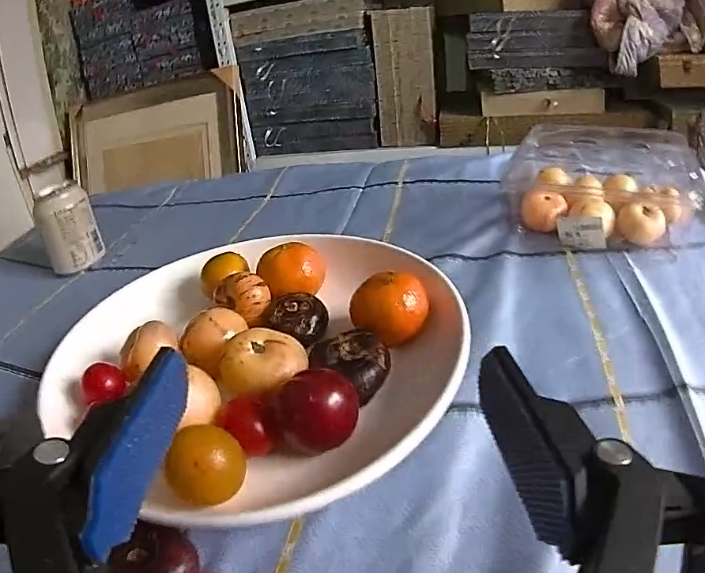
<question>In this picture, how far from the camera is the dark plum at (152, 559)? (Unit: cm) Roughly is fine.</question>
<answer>Approximately 17 centimeters.</answer>
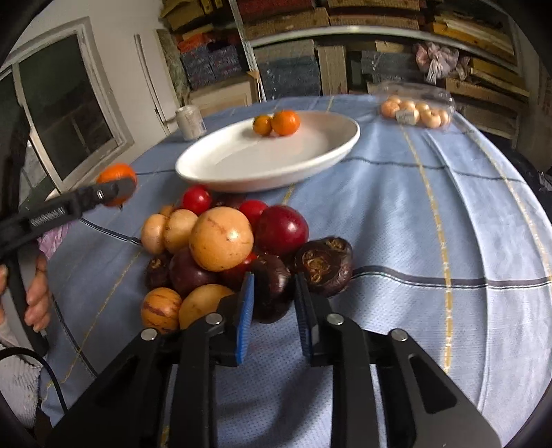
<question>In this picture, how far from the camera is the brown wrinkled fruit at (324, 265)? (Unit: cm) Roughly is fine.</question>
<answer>Approximately 13 centimeters.</answer>
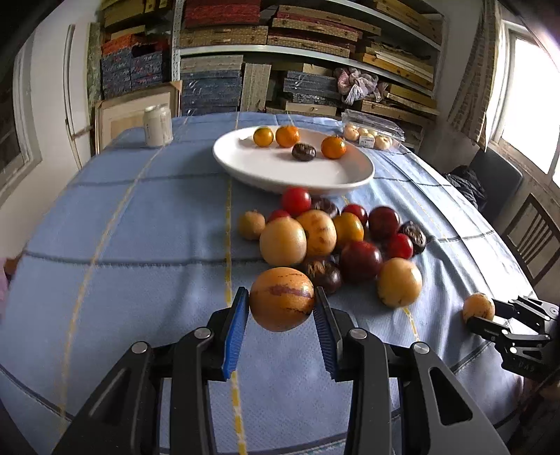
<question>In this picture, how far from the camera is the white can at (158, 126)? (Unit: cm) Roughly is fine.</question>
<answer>Approximately 34 centimeters.</answer>
